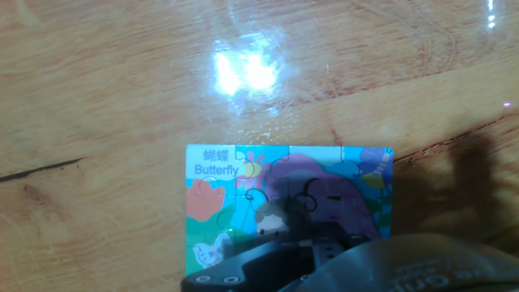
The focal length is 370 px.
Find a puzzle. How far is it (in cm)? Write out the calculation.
Location: (268, 190)
Opposite edges: (186, 209), (391, 209)
Apparent size = 391 - 186 = 205 px
Actual size ≈ 12.1 cm
Depth = focal length * actual size / apparent size = 370 * 12.1 / 205 = 21.8 cm
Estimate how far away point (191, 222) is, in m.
0.218
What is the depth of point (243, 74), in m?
0.214
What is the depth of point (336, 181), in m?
0.216
